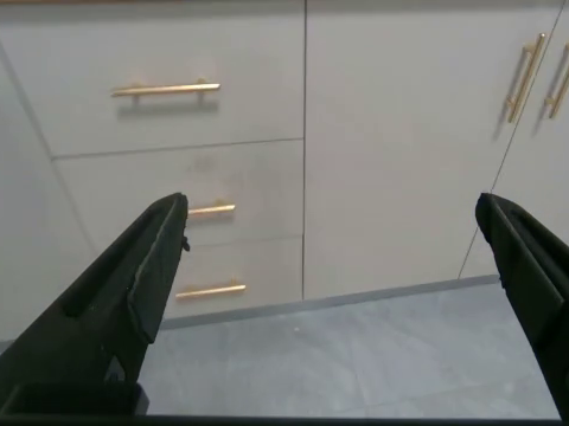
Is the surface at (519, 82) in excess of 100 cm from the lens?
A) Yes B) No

B

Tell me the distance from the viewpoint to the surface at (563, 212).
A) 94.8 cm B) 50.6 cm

A

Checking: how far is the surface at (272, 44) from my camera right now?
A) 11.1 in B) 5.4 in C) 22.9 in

C

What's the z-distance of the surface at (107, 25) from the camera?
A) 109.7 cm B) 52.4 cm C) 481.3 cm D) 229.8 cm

B

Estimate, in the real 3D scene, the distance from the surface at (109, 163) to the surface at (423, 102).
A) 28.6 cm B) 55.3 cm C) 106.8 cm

B

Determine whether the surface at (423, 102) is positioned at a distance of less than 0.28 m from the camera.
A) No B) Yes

A

